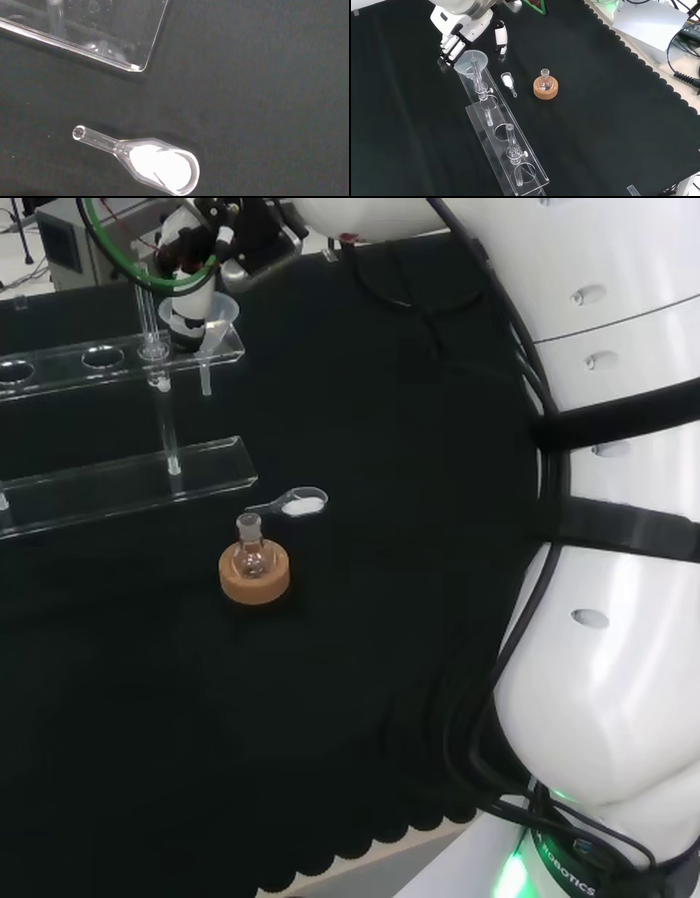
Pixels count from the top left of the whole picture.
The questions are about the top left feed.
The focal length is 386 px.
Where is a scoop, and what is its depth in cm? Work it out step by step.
Location: (156, 168)
Opposite edges: (73, 130), (198, 180)
Size in pixels = √((198 − 73)² + (180 − 130)²) = 135 px
Actual size ≈ 11.1 cm
Distance from the camera = focal length × actual size ÷ size in pixels = 386 × 11.1 ÷ 135 = 31.7 cm
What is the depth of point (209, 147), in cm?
34.1
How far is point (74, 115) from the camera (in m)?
0.32
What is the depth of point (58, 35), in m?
0.34
